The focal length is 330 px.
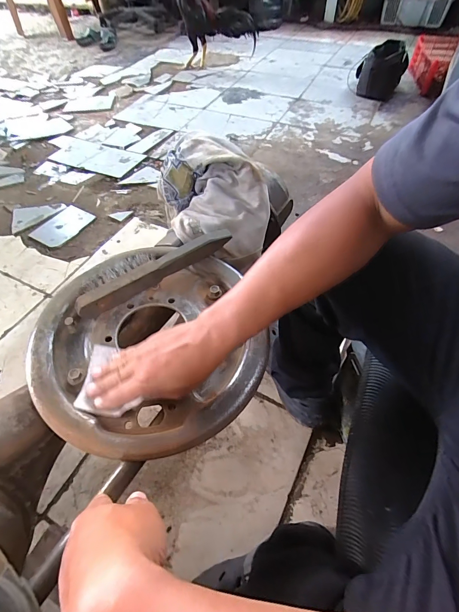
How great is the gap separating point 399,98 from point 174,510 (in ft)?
5.289

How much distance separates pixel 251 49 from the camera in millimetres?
1566

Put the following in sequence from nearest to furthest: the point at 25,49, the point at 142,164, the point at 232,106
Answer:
the point at 142,164
the point at 232,106
the point at 25,49

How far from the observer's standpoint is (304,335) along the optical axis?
52.9 centimetres

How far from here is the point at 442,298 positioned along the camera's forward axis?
36.8 centimetres

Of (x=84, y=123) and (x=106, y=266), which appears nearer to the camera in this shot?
(x=106, y=266)

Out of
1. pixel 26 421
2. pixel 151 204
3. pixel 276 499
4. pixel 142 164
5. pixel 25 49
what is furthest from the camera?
pixel 25 49

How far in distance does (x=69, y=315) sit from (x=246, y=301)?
0.256 m

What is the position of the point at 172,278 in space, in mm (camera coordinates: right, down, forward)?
(-85, -41, 488)

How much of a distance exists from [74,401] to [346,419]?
50.4 centimetres

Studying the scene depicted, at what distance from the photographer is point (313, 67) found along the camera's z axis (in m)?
1.509

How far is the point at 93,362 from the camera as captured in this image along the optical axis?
40.1 centimetres

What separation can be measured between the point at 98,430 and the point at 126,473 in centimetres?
5.4

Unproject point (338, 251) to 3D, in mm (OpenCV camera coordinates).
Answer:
(109, -54, 325)

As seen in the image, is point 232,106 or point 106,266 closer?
point 106,266

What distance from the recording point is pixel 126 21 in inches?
75.34

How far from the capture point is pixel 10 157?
131.5 cm

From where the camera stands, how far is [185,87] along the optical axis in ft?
5.235

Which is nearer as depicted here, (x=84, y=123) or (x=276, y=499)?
(x=276, y=499)

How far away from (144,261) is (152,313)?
0.079 metres

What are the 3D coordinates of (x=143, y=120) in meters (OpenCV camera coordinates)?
(-0.400, -0.861, 1.517)

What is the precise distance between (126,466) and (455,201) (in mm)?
394

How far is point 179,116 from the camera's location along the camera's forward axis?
58.05 inches
